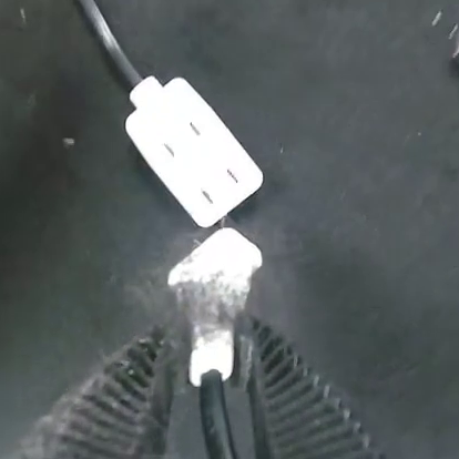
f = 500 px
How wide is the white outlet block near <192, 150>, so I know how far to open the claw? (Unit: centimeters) 3.1 centimeters
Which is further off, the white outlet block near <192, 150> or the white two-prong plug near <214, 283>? the white outlet block
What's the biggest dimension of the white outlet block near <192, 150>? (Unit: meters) 0.058 meters
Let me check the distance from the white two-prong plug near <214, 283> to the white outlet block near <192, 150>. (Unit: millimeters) 86 millimeters
